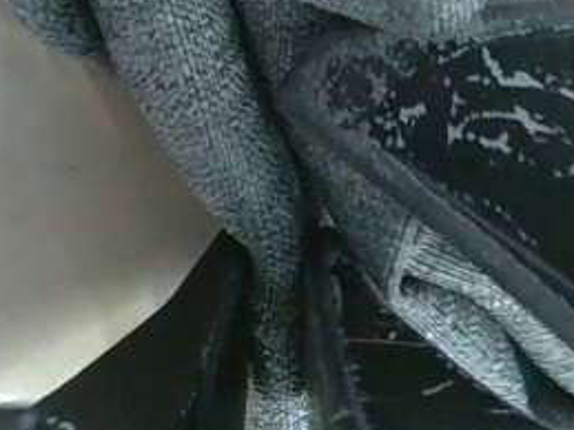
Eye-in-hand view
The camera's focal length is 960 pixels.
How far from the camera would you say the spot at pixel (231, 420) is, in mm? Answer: Depth: 123 mm.
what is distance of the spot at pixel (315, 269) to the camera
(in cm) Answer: I'd estimate 12.7 cm.
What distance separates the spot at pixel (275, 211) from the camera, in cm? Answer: Depth: 12.8 cm.
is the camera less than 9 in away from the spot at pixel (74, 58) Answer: yes
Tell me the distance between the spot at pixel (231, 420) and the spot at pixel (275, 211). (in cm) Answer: That's roughly 2.7 cm.
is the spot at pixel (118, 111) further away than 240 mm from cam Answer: no
